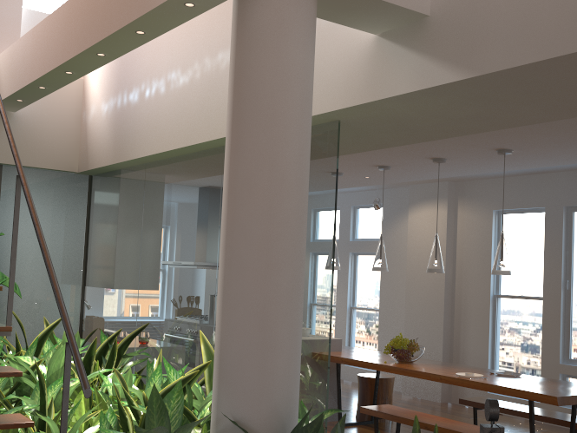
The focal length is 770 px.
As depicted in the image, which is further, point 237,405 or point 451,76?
point 451,76

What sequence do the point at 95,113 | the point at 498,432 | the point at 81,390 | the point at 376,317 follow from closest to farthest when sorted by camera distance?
the point at 498,432, the point at 81,390, the point at 95,113, the point at 376,317

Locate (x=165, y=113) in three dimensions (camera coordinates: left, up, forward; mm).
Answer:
(849, 713, 5364)

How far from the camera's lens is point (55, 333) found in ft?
21.9

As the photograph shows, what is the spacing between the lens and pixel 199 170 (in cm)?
520

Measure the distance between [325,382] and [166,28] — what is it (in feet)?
6.54

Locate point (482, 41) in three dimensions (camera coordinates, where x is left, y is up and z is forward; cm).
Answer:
(-76, 68, 298)

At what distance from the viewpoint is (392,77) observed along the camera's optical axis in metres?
3.41

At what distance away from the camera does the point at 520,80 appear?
302 cm

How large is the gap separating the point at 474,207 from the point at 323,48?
5775 mm

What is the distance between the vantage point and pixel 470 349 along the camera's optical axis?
9.06 m

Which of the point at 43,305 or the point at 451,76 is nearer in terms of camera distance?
the point at 451,76

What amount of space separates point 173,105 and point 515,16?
9.56 ft

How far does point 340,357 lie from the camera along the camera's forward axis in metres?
7.31

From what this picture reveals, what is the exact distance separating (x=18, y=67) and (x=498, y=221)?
5.65 m

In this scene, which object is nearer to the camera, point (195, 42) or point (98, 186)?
point (195, 42)

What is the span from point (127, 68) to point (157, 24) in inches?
82.7

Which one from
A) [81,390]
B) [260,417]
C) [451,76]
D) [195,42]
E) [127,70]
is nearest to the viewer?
[260,417]

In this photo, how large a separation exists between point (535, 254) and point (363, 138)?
15.8ft

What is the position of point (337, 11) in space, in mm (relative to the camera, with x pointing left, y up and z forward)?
(-206, 864, 3254)

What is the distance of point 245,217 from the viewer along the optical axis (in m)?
2.80

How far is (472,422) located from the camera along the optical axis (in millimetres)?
8034

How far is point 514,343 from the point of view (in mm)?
8628
